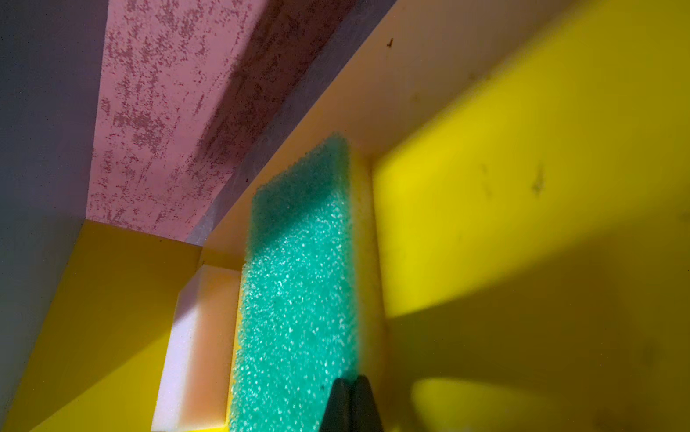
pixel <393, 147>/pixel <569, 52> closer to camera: pixel <569, 52>
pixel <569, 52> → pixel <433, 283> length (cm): 7
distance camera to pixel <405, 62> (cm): 14
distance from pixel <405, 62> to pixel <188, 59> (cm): 26
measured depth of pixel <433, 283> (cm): 10
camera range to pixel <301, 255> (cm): 13
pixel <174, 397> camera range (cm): 19
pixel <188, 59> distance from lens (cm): 30
